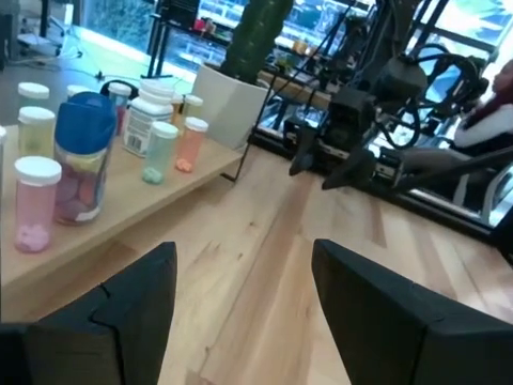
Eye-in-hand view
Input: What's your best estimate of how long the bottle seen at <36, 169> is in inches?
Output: 2.5 in
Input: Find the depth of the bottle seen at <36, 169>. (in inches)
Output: 8.2 in
